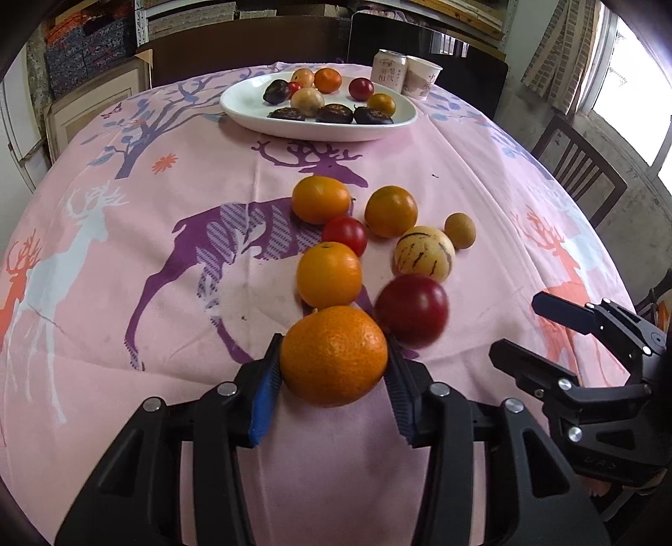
estimated depth of the point at 188,273 ... 15.1 cm
closest between the point at 314,95 and the point at 367,334 ... The point at 367,334
3D dist the point at 346,80 to the point at 301,255 ... 36.3 cm
camera depth of the point at 174,155 ... 22.1 cm
camera depth of the point at 346,80 ... 34.3 cm
